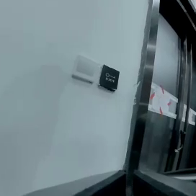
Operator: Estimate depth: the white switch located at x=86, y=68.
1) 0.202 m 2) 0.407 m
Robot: 2
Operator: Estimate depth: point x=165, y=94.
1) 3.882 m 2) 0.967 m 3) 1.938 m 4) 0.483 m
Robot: 2
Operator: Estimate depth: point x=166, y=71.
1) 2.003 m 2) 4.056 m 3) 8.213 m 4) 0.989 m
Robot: 4
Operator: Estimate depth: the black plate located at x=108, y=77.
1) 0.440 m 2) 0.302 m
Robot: 1
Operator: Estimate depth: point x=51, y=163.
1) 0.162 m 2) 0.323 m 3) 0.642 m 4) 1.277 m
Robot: 2
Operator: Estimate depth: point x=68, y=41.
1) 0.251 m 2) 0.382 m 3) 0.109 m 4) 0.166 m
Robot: 2
